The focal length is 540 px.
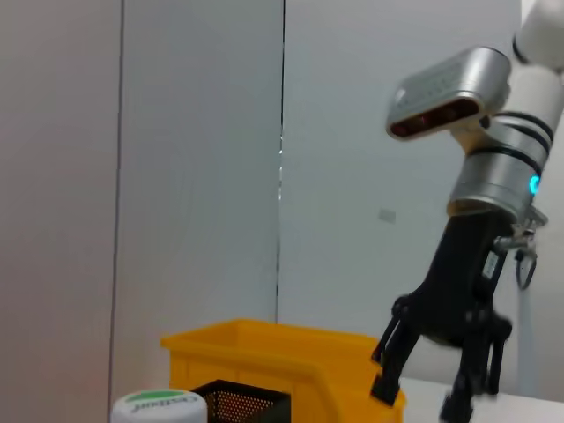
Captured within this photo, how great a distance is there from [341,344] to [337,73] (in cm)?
54.8

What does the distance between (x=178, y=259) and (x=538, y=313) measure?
56.3cm

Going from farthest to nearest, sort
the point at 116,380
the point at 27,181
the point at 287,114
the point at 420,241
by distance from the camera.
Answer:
1. the point at 287,114
2. the point at 420,241
3. the point at 116,380
4. the point at 27,181

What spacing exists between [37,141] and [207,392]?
30.5 cm

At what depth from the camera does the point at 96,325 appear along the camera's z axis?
0.612 m

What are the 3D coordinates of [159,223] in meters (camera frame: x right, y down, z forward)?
(-0.152, 0.013, 0.705)

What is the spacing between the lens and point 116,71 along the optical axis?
64.1 cm

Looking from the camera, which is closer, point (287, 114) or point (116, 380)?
point (116, 380)

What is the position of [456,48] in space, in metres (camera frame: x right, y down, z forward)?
(0.297, -0.273, 0.889)

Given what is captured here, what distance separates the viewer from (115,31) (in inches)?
25.16

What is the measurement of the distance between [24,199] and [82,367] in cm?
19.7

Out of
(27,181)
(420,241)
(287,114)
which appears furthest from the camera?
(287,114)

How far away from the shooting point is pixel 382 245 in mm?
927

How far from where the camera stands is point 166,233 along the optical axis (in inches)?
28.27

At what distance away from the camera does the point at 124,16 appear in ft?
2.143

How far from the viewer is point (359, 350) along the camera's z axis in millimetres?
584

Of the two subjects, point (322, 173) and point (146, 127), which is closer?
point (146, 127)

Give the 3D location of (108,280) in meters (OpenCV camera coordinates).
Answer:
(-0.195, 0.078, 0.628)

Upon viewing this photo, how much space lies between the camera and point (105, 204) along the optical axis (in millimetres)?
623

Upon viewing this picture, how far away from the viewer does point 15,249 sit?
1.717ft

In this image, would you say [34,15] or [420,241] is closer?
[34,15]

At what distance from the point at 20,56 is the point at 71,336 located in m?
0.292

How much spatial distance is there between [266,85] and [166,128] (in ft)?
0.969
